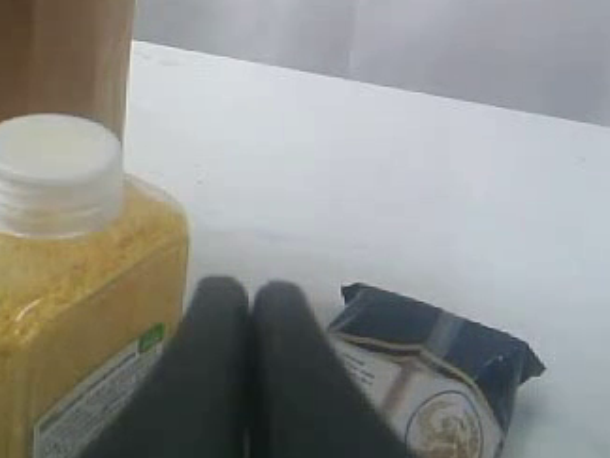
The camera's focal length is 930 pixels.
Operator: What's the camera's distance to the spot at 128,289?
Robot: Maybe 27.4 cm.
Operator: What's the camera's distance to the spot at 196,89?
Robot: Maybe 70.4 cm.
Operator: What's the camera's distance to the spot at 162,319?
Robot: Maybe 30.0 cm.
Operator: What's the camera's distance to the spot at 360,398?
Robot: Maybe 9.3 cm.
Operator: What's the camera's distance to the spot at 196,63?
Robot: Maybe 75.4 cm.
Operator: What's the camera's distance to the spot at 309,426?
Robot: Maybe 8.5 cm.
